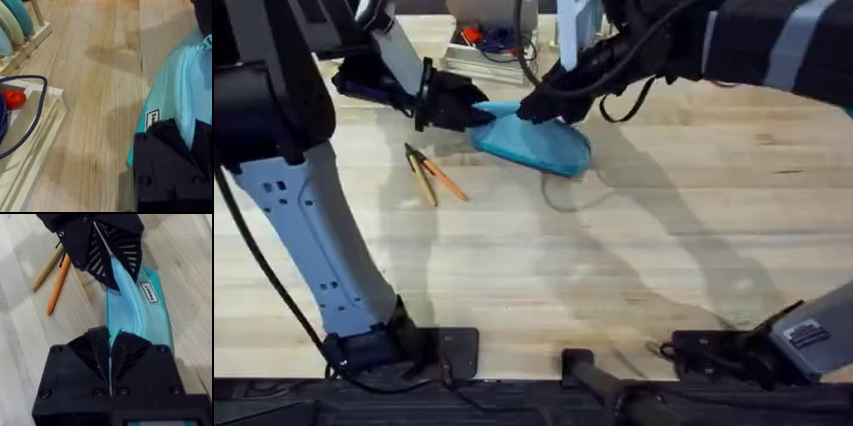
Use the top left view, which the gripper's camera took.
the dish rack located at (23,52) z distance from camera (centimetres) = 34.5
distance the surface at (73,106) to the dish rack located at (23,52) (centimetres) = 12.6
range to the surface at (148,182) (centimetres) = 11.0
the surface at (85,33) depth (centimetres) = 38.5
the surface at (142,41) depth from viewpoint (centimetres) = 37.0
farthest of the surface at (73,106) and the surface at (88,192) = surface at (73,106)
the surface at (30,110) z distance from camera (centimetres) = 25.5
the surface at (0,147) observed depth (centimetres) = 22.3
